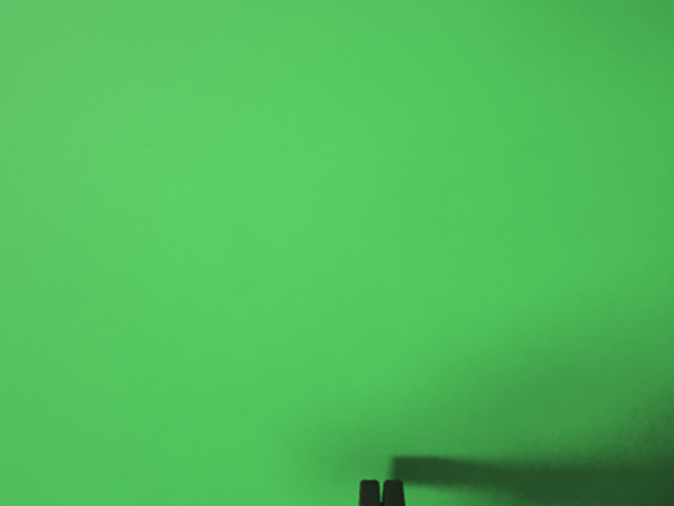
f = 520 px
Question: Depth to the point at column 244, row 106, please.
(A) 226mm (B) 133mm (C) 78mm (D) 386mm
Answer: C

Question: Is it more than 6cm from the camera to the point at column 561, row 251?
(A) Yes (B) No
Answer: A

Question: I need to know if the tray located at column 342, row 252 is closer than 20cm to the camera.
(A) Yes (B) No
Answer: A

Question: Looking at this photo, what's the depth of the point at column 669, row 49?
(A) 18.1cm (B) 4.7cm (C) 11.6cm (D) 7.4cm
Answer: D

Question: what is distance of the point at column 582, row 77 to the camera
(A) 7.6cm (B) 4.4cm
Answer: A

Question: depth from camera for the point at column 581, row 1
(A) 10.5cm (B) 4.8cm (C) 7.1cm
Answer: C

